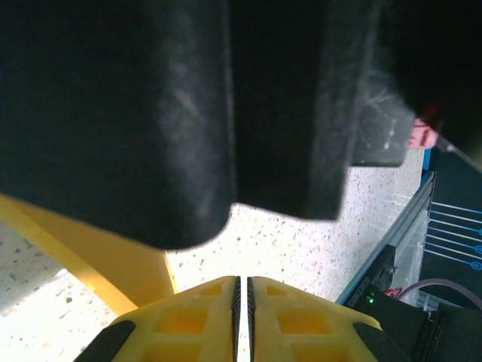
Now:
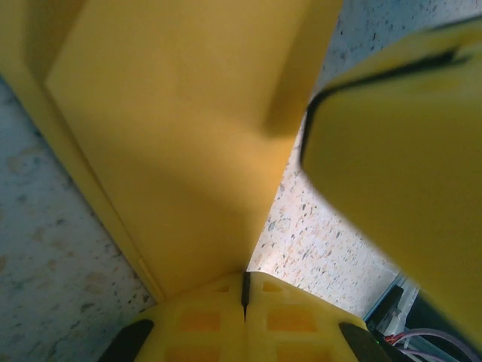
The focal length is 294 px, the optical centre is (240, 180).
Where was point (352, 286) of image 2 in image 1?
[326, 239]
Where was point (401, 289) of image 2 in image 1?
[393, 247]
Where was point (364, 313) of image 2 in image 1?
[353, 269]
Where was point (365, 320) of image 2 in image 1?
[360, 277]
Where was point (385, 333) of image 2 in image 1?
[385, 290]
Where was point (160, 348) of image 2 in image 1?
on the gripper
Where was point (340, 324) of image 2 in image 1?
on the gripper
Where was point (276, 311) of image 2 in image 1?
on the gripper
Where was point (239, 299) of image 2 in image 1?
on the gripper
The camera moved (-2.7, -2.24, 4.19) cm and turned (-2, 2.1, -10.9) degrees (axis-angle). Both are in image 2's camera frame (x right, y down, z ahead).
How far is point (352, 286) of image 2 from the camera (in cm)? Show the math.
Match in image 1: (326, 239)
Lens distortion: small
Without the rotation = (326, 239) rotated by (2, -2.1, 10.9) degrees = (302, 242)
Parallax in x = 302 - 352 = -50 px
Pixels from centre = 302 - 240 = 62 px
Depth = (focal length * move right - pixels from centre * move ahead) / parallax = (294 * (-2.7) - 62 * 4.19) / (-50) = (-793.8 - 259.78) / (-50) = -1053.58 / (-50) = 21.1 cm
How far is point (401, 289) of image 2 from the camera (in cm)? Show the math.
Match in image 1: (393, 247)
Lens distortion: small
Without the rotation = (393, 247) rotated by (2, -2.1, 10.9) degrees = (364, 261)
Parallax in x = 364 - 401 = -37 px
Pixels from centre = 364 - 240 = 124 px
Depth = (focal length * move right - pixels from centre * move ahead) / parallax = (294 * (-2.7) - 124 * 4.19) / (-37) = (-793.8 - 519.56) / (-37) = -1313.36 / (-37) = 35.5 cm
